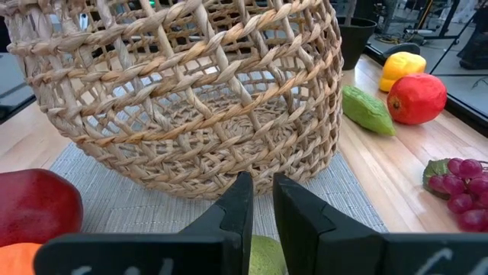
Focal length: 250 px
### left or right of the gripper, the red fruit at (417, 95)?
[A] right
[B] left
[A]

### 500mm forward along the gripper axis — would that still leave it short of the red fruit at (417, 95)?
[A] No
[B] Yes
[A]

